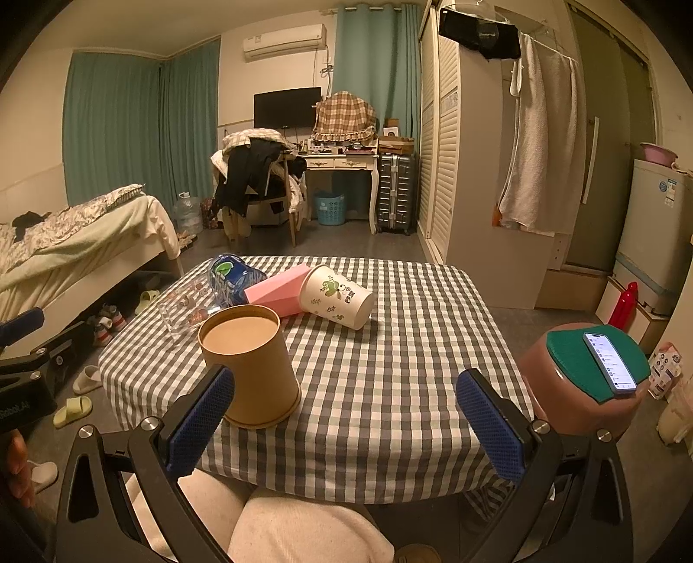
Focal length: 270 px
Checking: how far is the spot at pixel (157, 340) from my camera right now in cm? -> Approx. 31 centimetres.
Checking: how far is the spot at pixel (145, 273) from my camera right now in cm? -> Approx. 155 centimetres.
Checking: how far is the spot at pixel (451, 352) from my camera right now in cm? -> Approx. 30 centimetres.
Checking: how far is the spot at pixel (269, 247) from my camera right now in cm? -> Approx. 205 centimetres.
